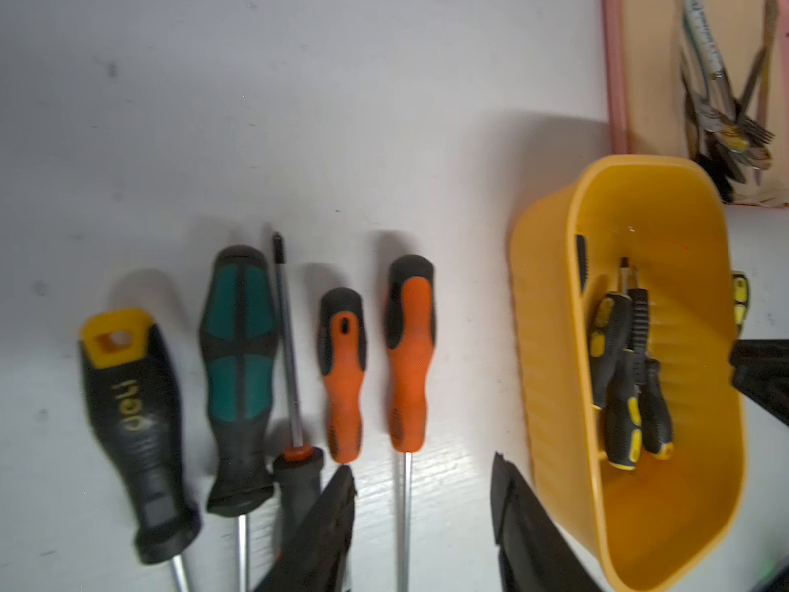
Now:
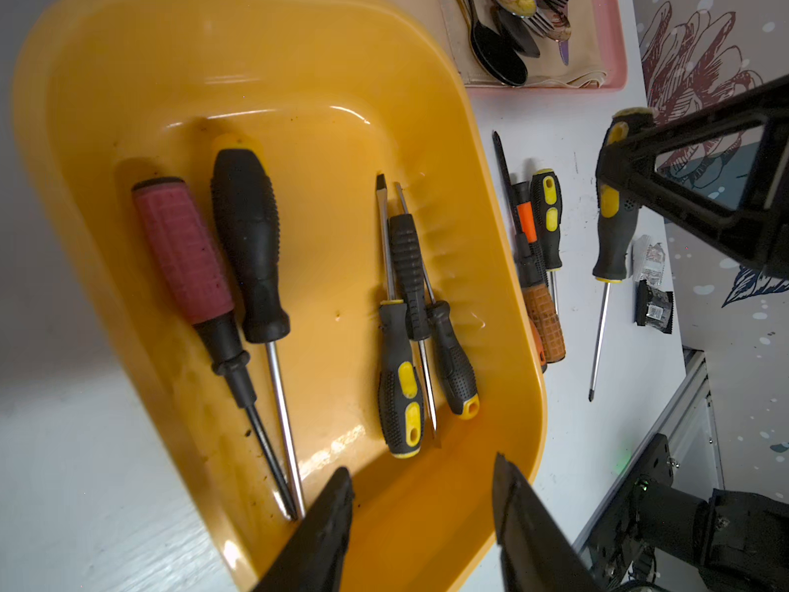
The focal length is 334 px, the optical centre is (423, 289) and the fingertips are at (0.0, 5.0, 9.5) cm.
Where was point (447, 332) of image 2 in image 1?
[655, 384]
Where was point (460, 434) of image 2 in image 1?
[651, 469]
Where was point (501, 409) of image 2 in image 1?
[692, 461]
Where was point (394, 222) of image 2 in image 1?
[633, 293]
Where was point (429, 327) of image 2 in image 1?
[644, 377]
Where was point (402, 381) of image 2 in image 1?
[631, 411]
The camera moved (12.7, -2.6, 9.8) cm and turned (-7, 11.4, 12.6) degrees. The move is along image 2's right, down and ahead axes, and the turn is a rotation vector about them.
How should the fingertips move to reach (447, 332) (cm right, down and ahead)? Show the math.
In image 1: (655, 384)
Lens distortion: small
Corrected for the turn = (655, 384) rotated by (7, -11.4, -12.6) degrees = (573, 294)
Parallax in x = 573 - 447 = 126 px
Pixels from centre = 573 - 423 = 150 px
Depth = (focal length * move right - pixels from centre * move ahead) / parallax = (334 * 12.7 - 150 * 9.8) / 126 = (4241.8 - 1470) / 126 = 2771.8 / 126 = 22.0 cm
Right of the camera = (x - centre x) * depth / focal length = (447 - 423) * 22.0 / 334 = 1.6 cm
Down from the camera = (y - centre y) * depth / focal length = (332 - 289) * 22.0 / 334 = 2.8 cm
From the fingertips = (right, down, depth) - fingertips = (1.6, 2.8, 22.0) - (0.0, 5.0, 9.5) = (1.6, -2.2, 12.5) cm
Between the fingers? no
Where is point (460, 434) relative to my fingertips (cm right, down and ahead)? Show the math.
In image 1: (651, 469)
Lens distortion: small
Corrected for the turn = (651, 469) rotated by (7, -11.4, -12.6) degrees = (581, 365)
Parallax in x = 581 - 460 = 121 px
Pixels from centre = 581 - 423 = 158 px
Depth = (focal length * move right - pixels from centre * move ahead) / parallax = (334 * 12.7 - 158 * 9.8) / 121 = (4241.8 - 1548.4) / 121 = 2693.4 / 121 = 22.3 cm
Right of the camera: about 2.5 cm
Down from the camera: about 9.1 cm
From the fingertips = (right, down, depth) - fingertips = (2.5, 9.1, 22.3) - (0.0, 5.0, 9.5) = (2.5, 4.1, 12.8) cm
Between the fingers? no
